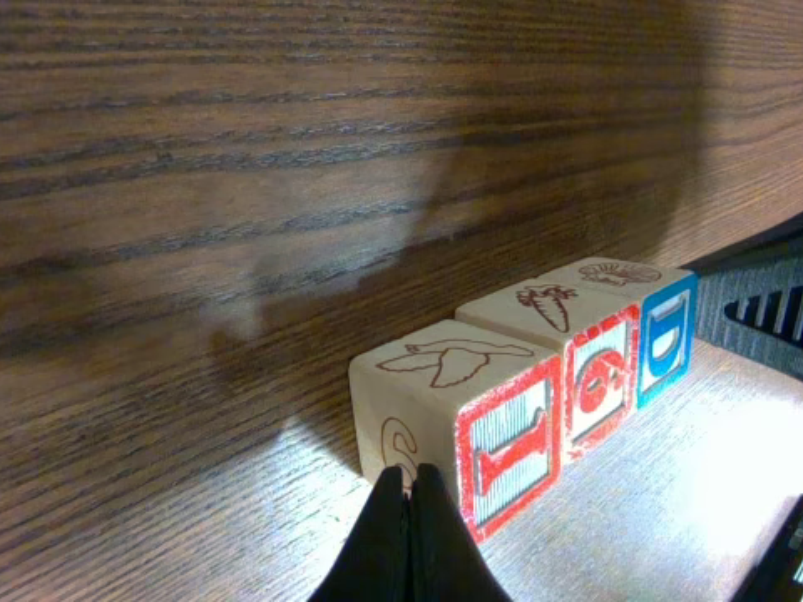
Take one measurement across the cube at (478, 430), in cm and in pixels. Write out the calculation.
Actual span ~ 4.1 cm
Endpoints: (357, 430), (561, 430)
Span in the image = 561 - 357 = 204 px
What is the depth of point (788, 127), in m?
0.260
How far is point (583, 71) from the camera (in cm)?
14.4
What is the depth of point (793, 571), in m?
0.405
